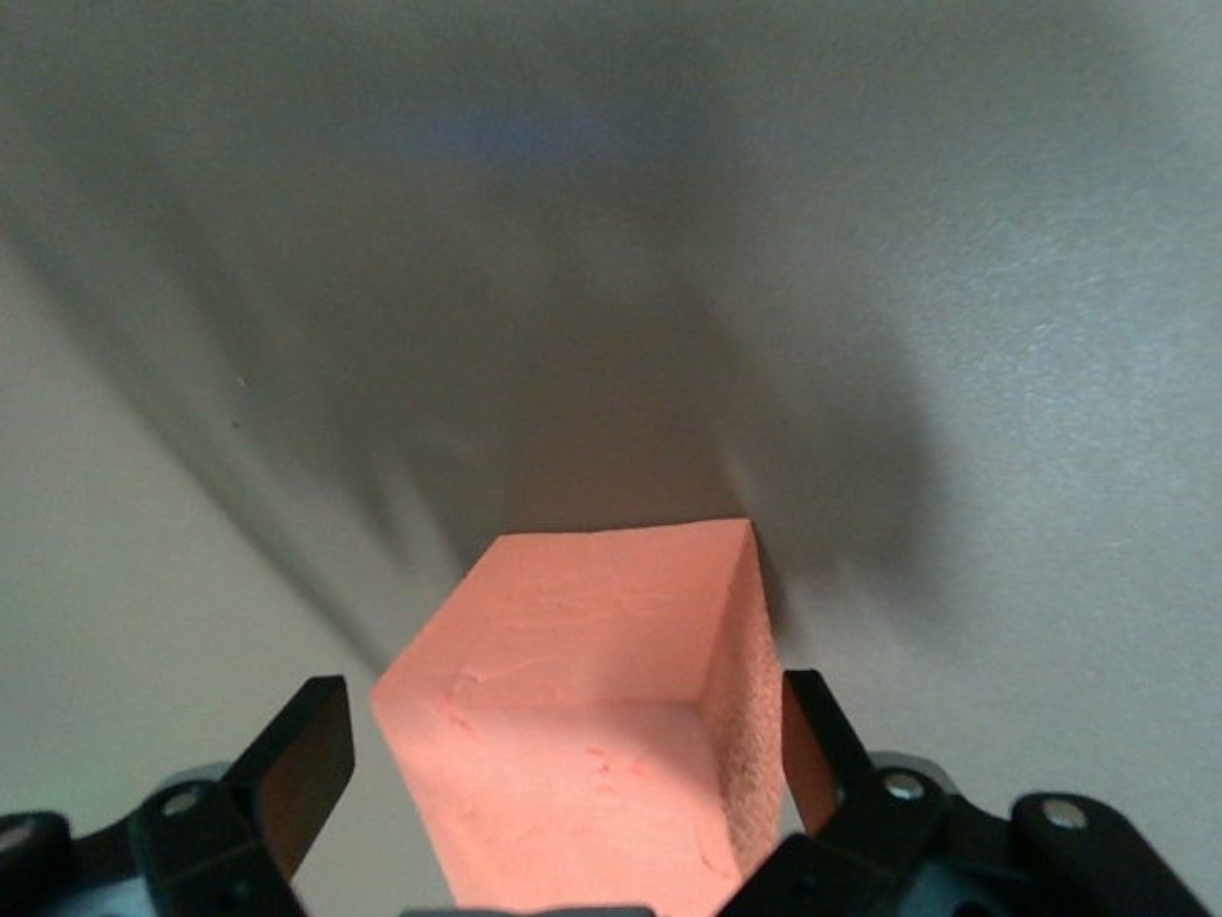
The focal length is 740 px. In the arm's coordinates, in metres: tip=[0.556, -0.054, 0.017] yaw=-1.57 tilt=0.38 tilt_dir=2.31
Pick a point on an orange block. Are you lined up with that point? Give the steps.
Orange block: at (579, 717)
Spot straight below the gripper: (567, 730)
Offset right in the image: about 0.012 m
Offset up in the image: about 0.028 m
Image right, in the arm's axes = (cos(yaw), sin(yaw)) = (cos(-1.57), sin(-1.57)) = (0.001, -1.000)
Image up, in the arm's axes = (-sin(yaw), cos(yaw)) = (1.000, 0.001)
Move = offset right * image right + offset up * image up = 0.012 * (0.001, -1.000) + 0.028 * (1.000, 0.001) = (0.028, -0.012) m
New position = tip + move = (0.556, -0.054) + (0.028, -0.012) = (0.584, -0.066) m
Distance to move = sqrt(0.028^2 + (-0.012)^2) = 0.030 m
Lined up (within 0.02 m)? 0.030 >= 0.02, so no
